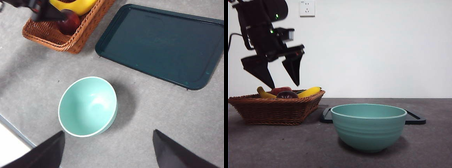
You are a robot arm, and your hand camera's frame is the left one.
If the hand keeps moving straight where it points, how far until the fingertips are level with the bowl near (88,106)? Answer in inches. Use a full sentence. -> The approach depth from the fingertips to the bowl near (88,106) is about 9.4 in.
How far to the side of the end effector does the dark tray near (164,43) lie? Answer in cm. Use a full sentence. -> The left/right gap between the gripper fingers and the dark tray near (164,43) measures 12.1 cm to the right.
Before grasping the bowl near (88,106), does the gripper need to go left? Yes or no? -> Yes
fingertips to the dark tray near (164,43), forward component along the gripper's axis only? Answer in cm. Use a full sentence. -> Depth-wise, along the approach, the dark tray near (164,43) lies in front of the fingers by 29.4 cm.
